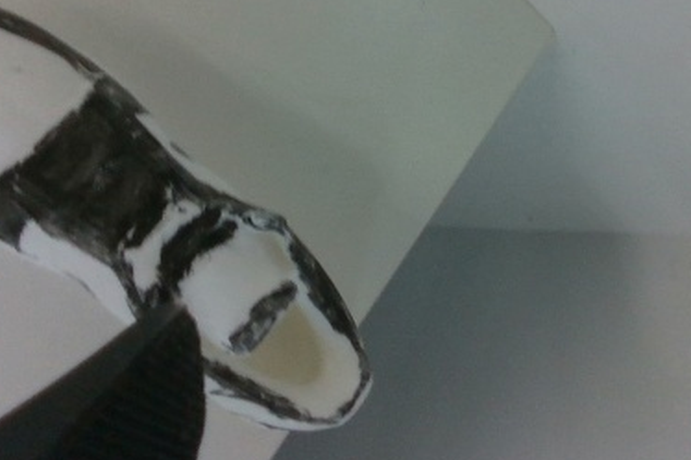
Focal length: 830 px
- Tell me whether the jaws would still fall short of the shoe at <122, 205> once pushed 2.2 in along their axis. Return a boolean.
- true
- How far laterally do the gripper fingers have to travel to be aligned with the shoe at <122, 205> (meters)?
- left by 0.086 m
